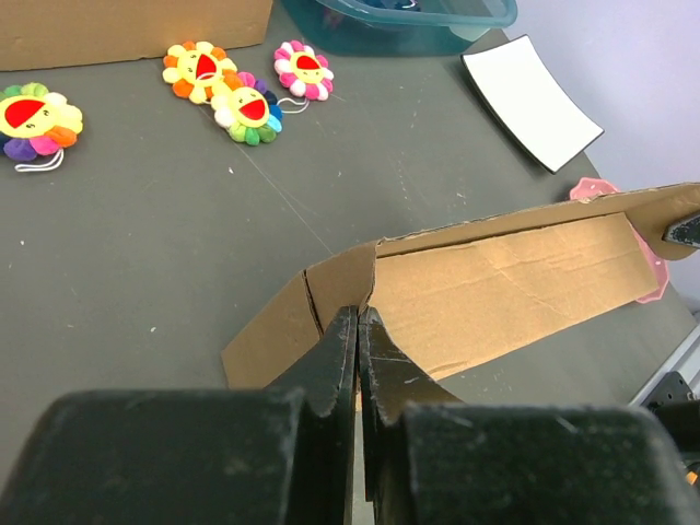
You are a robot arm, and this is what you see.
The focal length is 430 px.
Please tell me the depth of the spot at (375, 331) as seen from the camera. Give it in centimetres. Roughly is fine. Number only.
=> 12
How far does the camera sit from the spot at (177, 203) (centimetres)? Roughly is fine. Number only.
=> 36
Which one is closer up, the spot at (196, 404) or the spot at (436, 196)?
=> spot at (196, 404)
